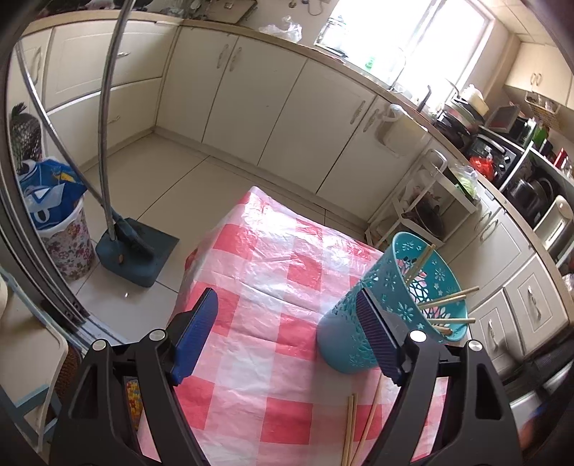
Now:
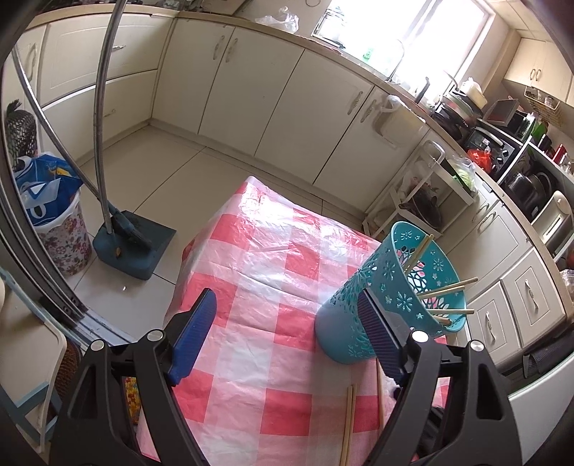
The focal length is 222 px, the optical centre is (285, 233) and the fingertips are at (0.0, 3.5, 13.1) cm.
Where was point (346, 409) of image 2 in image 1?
[347, 418]
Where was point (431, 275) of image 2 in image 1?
[432, 285]
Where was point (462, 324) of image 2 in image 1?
[464, 333]
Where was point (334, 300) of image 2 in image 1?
[335, 310]
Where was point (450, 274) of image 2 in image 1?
[451, 283]
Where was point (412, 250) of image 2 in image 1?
[414, 260]
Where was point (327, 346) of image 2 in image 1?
[328, 356]
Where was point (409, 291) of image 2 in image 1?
[410, 301]
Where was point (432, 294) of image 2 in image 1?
[433, 304]
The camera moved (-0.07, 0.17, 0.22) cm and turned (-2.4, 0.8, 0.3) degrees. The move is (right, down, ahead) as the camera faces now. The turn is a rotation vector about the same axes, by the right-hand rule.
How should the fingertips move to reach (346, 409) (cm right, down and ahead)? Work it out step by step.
Same point in image 1: (347, 418)
Lens distortion: too large to triangulate
Estimated depth ≈ 19.8 cm
Right of the camera ≈ 7.4 cm
Down from the camera ≈ 21.6 cm
Offset = (right, down, depth) - fingertips = (7.4, 21.6, 19.8) - (0.0, 3.5, 13.1) = (7.4, 18.1, 6.7) cm
Between the fingers? no
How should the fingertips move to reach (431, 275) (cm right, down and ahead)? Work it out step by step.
Same point in image 1: (432, 285)
Lens distortion: too large to triangulate
Estimated depth ≈ 23.4 cm
Right of the camera ≈ 18.5 cm
Down from the camera ≈ 5.4 cm
Offset = (right, down, depth) - fingertips = (18.5, 5.4, 23.4) - (0.0, 3.5, 13.1) = (18.5, 1.9, 10.3) cm
Between the fingers? no
